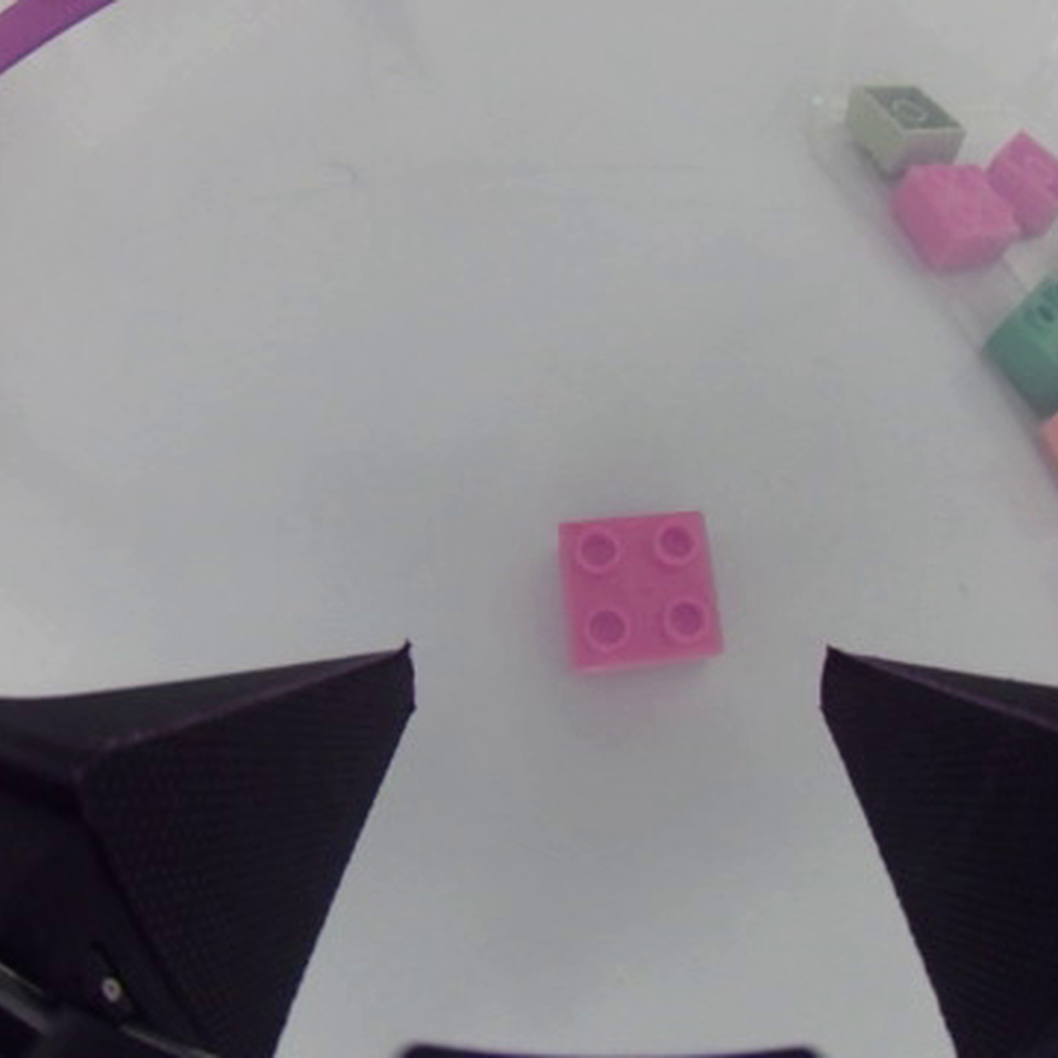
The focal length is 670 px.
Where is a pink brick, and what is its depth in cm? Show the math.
Position in the image: (639, 589)
Edges: (629, 517), (648, 666)
Apparent size = sqrt((648 - 629)^2 + (666 - 517)^2) = 150 px
True size: about 3.1 cm
Distance from the camera = focal length * true size / apparent size = 670 * 3.1 / 150 = 13.8 cm
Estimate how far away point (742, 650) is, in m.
0.153
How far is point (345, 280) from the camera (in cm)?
18.2
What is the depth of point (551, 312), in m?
0.182
